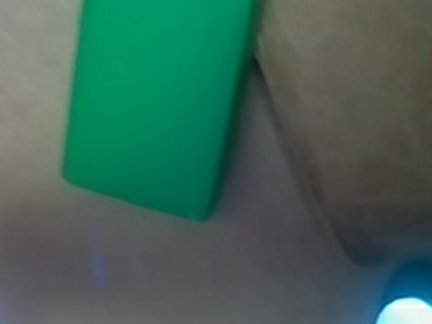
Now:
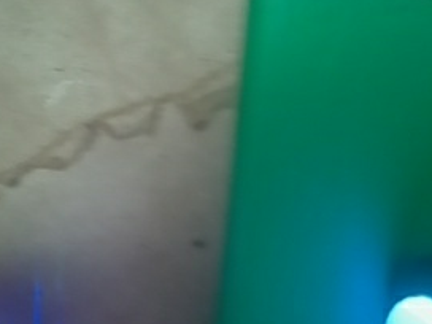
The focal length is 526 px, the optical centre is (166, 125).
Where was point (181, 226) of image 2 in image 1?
[70, 39]
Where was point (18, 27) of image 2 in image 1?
out of view
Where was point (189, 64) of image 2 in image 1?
out of view
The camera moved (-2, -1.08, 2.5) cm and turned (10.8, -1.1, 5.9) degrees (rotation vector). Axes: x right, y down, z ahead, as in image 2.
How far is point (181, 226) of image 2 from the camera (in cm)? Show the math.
Match in image 1: (70, 39)
Lens distortion: small
Without the rotation = (70, 39) rotated by (-10.8, 1.1, -5.9) degrees = (78, 148)
Parallax in x = 78 - 181 = -103 px
Pixels from centre = 78 - 166 = -88 px
Depth = (focal length · move right - pixels from centre · move ahead) / parallax = (526 · (-2) - (-88) · 2.5) / (-103) = (-1052 - (-220)) / (-103) = -832 / (-103) = 8.1 cm
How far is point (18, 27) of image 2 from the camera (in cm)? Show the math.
Match in image 1: out of view, so can't triangulate
Estimated depth ≈ 8.1 cm
